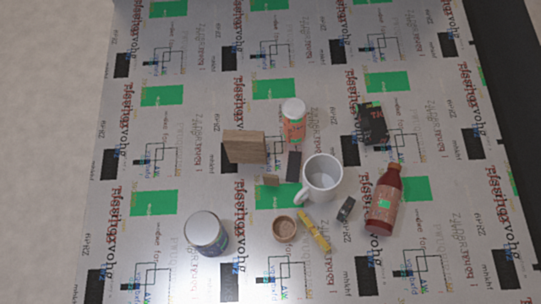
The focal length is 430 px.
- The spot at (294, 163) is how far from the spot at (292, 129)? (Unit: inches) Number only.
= 3.3
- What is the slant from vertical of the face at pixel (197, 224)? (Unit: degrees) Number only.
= 90
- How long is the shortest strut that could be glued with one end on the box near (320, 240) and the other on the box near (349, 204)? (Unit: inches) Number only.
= 2.1
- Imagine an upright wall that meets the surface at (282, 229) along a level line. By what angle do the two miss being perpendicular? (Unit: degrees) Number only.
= 0
